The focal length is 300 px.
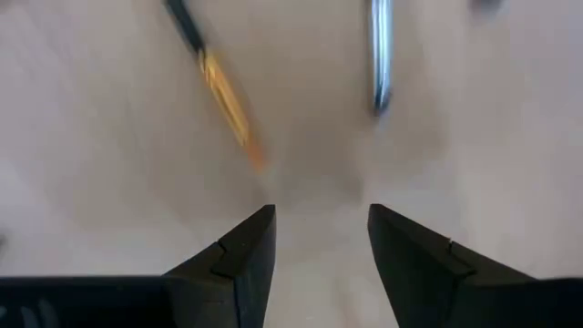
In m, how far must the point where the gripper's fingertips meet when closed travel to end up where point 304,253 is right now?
0.027

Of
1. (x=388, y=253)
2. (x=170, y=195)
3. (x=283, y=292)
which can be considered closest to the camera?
(x=388, y=253)

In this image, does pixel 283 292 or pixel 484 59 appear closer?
pixel 484 59

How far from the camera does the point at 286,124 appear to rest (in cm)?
10.6

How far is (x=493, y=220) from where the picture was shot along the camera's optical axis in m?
0.129

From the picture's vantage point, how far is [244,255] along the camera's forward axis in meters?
0.067

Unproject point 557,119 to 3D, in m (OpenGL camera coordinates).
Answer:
(0.102, 0.018, -0.114)

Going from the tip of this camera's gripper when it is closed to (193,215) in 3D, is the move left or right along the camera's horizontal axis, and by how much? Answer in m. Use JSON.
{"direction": "left", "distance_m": 0.050}

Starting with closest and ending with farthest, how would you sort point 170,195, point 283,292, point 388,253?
point 388,253 < point 170,195 < point 283,292

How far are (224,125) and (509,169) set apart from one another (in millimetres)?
115

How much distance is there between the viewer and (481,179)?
0.396ft

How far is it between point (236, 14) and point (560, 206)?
0.155 m

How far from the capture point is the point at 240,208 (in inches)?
4.61

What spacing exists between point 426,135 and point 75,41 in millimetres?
122

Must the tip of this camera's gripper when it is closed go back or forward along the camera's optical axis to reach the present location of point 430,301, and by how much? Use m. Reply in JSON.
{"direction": "back", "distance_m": 0.042}

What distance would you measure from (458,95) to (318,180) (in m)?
0.060

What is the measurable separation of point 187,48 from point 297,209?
0.229 feet

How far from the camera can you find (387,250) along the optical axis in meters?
0.089

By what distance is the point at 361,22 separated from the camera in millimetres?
95

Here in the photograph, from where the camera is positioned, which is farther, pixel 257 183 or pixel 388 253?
pixel 257 183

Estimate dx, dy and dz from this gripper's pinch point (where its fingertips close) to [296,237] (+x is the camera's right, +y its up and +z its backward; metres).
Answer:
(-0.009, -0.011, -0.015)

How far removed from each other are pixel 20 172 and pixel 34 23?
0.170ft

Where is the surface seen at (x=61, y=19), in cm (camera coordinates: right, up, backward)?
(-6.9, 4.4, -8.8)

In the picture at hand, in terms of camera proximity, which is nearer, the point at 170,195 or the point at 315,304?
the point at 170,195

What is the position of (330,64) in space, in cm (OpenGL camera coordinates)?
(1.2, 3.4, -9.9)

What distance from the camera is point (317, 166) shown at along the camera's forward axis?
113 mm

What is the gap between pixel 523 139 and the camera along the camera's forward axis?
0.379 ft
